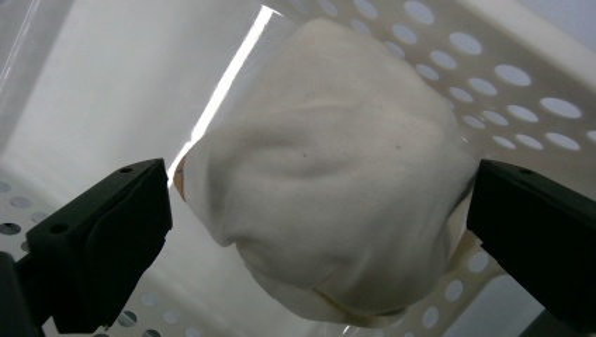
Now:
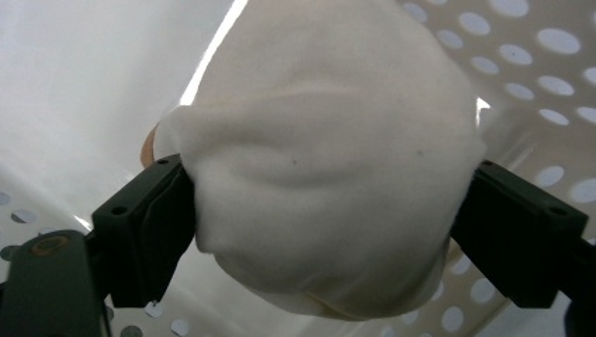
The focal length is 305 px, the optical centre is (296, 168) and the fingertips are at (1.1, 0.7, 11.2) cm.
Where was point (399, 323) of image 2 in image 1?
[388, 327]
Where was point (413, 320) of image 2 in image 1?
[400, 323]
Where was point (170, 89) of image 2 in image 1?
[186, 122]
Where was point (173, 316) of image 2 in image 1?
[186, 324]
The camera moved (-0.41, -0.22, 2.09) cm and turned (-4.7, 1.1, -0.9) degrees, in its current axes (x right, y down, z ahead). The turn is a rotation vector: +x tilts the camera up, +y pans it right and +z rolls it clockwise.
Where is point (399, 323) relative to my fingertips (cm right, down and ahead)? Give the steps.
Match in image 1: (388, 327)
Lens distortion: small
With the camera's turn undone = (388, 327) rotated by (4.7, -1.1, 0.9) degrees = (376, 297)
Disparity in y = 297 - 323 = -26 px
Pixels from centre = 297 - 168 = 129 px
Depth = (focal length * move down - pixels from centre * move ahead) / disparity = (305 * (-0.22) - 129 * 2.09) / (-26) = (-67.1 - 269.61) / (-26) = -336.71 / (-26) = 13.0 cm
Right of the camera = (x - centre x) * depth / focal length = (399 - 296) * 13.0 / 305 = 4.4 cm
Down from the camera = (y - centre y) * depth / focal length = (323 - 168) * 13.0 / 305 = 6.6 cm
Offset = (right, down, depth) - fingertips = (4.4, 6.6, 13.0) - (1.1, 0.7, 11.2) = (3.3, 5.9, 1.8) cm
Would the fingertips close on that exact spot? no
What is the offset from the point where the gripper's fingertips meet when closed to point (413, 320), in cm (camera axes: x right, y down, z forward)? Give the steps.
Match in image 1: (400, 323)
Lens distortion: small
With the camera's turn undone = (400, 323) rotated by (4.7, -1.1, 0.9) degrees = (388, 293)
Disparity in y = 293 - 320 = -27 px
Pixels from centre = 293 - 168 = 125 px
Depth = (focal length * move down - pixels from centre * move ahead) / disparity = (305 * (-0.22) - 125 * 2.09) / (-27) = (-67.1 - 261.25) / (-27) = -328.35 / (-27) = 12.2 cm
Right of the camera = (x - centre x) * depth / focal length = (413 - 296) * 12.2 / 305 = 4.7 cm
Down from the camera = (y - centre y) * depth / focal length = (320 - 168) * 12.2 / 305 = 6.1 cm
Offset = (right, down, depth) - fingertips = (4.7, 6.1, 12.2) - (1.1, 0.7, 11.2) = (3.6, 5.4, 1.0) cm
Would the fingertips close on that exact spot? no
